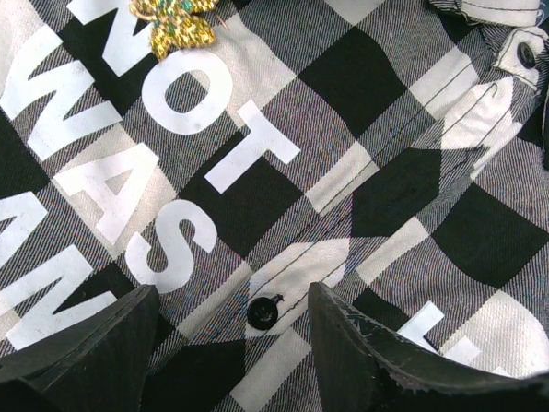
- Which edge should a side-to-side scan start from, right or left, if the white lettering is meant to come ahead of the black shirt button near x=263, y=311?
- left
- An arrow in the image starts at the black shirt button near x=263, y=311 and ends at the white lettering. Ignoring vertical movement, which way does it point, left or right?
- left
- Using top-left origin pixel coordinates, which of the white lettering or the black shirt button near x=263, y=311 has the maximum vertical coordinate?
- the black shirt button
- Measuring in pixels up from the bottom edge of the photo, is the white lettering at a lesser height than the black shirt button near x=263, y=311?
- no
